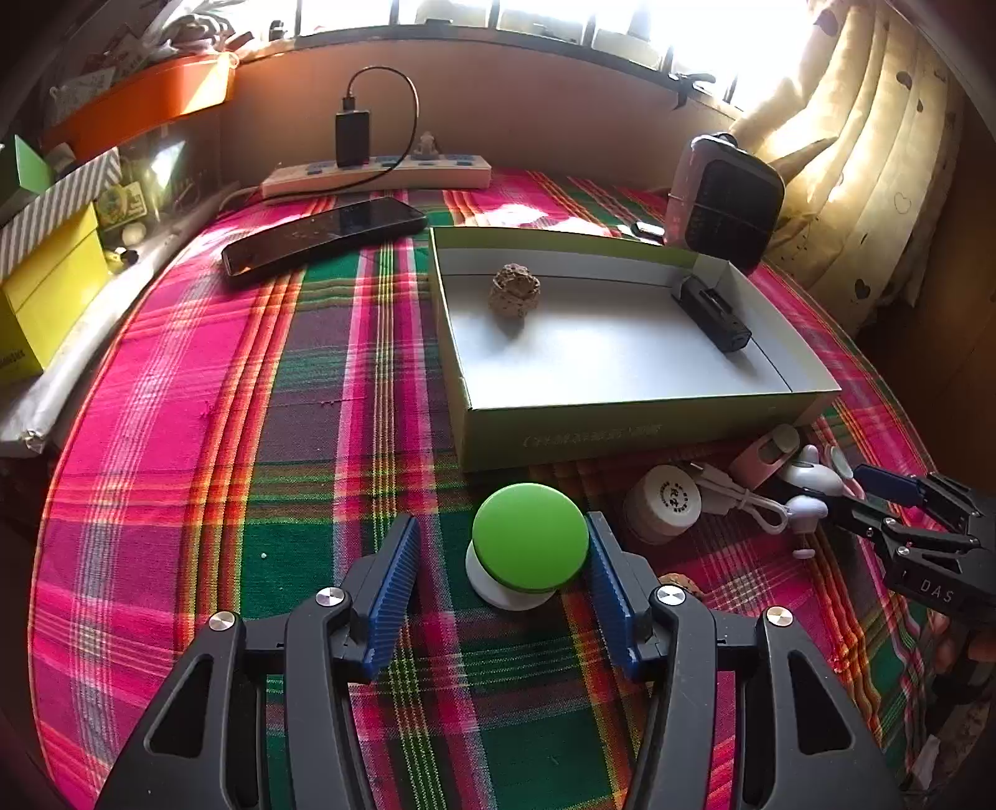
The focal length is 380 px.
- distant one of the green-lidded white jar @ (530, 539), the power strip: power strip
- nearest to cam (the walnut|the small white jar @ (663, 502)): small white jar
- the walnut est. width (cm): 2.5
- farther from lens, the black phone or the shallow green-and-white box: black phone
